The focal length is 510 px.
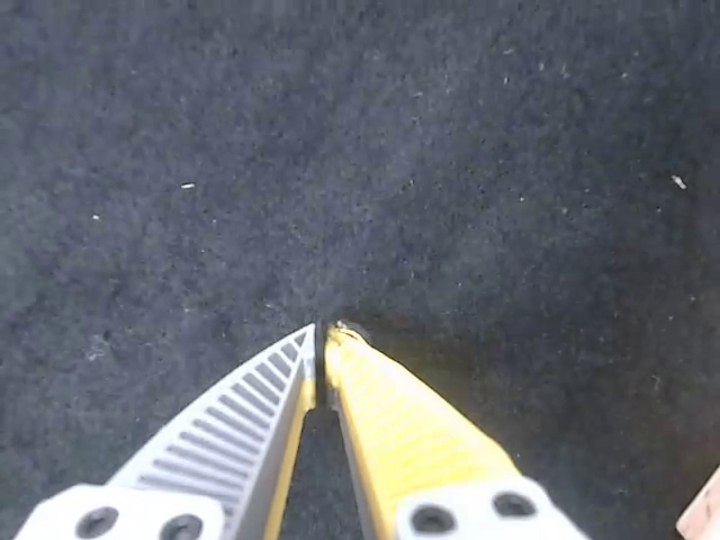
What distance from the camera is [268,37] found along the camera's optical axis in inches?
4.76

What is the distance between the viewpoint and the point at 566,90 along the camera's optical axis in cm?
12.3

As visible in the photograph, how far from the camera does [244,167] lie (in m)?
0.12

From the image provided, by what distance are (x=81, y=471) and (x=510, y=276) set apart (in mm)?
125

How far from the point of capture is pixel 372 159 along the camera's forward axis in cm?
12.5

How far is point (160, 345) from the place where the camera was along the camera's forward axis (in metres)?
0.13

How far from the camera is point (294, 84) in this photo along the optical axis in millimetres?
123

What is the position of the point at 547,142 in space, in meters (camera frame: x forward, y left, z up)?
(0.125, -0.048, 0.029)

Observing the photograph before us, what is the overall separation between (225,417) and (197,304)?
43 millimetres

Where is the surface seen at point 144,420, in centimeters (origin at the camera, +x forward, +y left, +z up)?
(13.6, 5.4, -4.1)

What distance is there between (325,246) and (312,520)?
7.5cm

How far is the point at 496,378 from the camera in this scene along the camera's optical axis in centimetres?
13.4

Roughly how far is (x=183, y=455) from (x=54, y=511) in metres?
0.02

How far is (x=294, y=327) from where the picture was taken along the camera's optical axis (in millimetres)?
132

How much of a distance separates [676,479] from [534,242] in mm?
77

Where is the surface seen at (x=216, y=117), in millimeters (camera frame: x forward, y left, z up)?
(124, 32, 35)

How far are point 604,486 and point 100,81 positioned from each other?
0.542 ft

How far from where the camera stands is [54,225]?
0.420 feet
